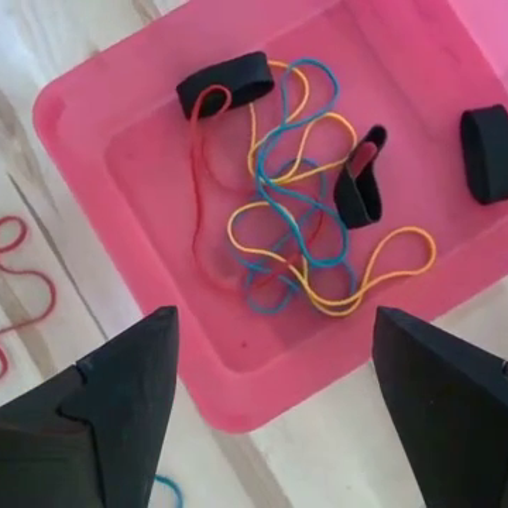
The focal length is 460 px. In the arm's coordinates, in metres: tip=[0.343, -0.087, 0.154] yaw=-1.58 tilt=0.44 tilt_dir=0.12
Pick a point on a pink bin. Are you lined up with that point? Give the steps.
Pink bin: at (431, 58)
Where the gripper would land: (277, 306)
Offset right in the picture ≈ 0.096 m
Offset up in the picture ≈ 0.153 m
Picture right, in the arm's axes = (cos(yaw), sin(yaw)) = (cos(-1.58), sin(-1.58)) = (-0.009, -1.000)
Picture up, in the arm's axes = (-sin(yaw), cos(yaw)) = (1.000, -0.009)
Move = offset right × picture right + offset up × picture up = 0.096 × (-0.009, -1.000) + 0.153 × (1.000, -0.009) = (0.152, -0.097) m
Goal = tip + move = (0.343, -0.087) + (0.152, -0.097) = (0.495, -0.184) m
Distance to move = √(0.152² + (-0.097)²) = 0.180 m
Lined up (within 0.02 m)? 0.180 ≥ 0.02, so no
